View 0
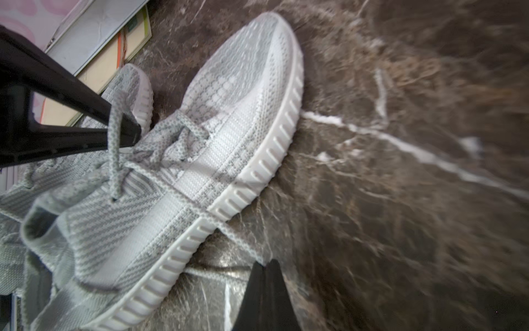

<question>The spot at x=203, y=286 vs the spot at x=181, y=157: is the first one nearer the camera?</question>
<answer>Nope.</answer>
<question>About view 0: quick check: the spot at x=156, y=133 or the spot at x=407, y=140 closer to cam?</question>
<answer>That's the spot at x=407, y=140.</answer>
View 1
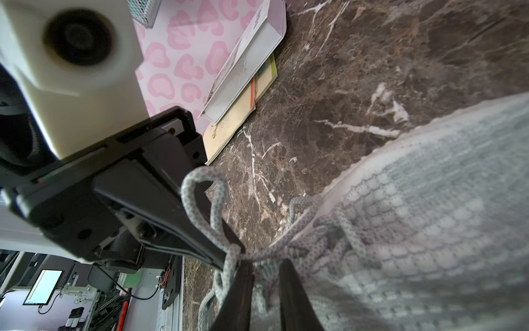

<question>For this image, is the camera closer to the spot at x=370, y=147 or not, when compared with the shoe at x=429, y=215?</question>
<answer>Nope.</answer>
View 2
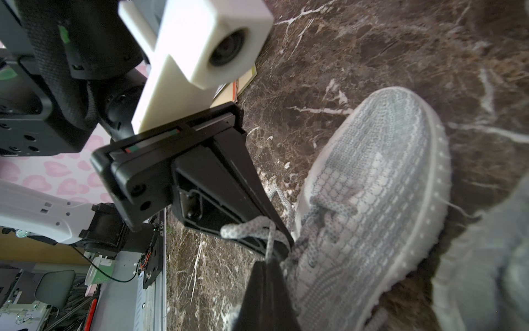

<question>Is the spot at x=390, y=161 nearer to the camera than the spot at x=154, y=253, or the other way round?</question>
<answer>Closer: the spot at x=390, y=161</answer>
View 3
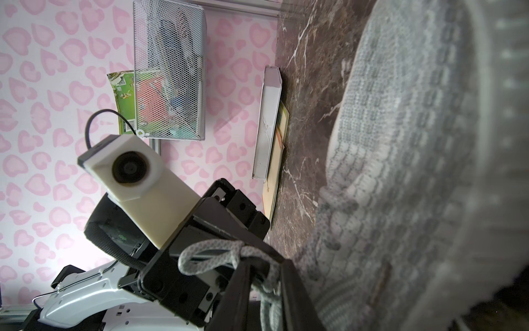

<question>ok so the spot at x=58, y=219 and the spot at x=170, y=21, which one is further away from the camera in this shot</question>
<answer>My answer is the spot at x=58, y=219.</answer>
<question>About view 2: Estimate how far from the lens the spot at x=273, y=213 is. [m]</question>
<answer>The depth is 0.112 metres.</answer>
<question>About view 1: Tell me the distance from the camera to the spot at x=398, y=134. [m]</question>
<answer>The depth is 0.137 metres.</answer>
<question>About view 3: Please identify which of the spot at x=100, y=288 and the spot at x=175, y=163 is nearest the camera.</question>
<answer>The spot at x=100, y=288 is closer.</answer>
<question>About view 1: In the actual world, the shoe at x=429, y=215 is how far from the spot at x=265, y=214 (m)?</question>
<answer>Just about 0.162 metres.</answer>
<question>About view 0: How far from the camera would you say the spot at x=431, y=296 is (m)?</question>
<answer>The spot at x=431, y=296 sits about 0.086 metres away.</answer>
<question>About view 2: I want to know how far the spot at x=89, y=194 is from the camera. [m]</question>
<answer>0.657 metres, roughly.</answer>
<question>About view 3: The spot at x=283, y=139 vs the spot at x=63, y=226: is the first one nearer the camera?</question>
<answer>Yep.</answer>
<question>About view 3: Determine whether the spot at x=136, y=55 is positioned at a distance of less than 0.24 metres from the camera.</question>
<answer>Nope.</answer>
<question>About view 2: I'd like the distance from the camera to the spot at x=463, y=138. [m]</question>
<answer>Maybe 0.124 metres.</answer>
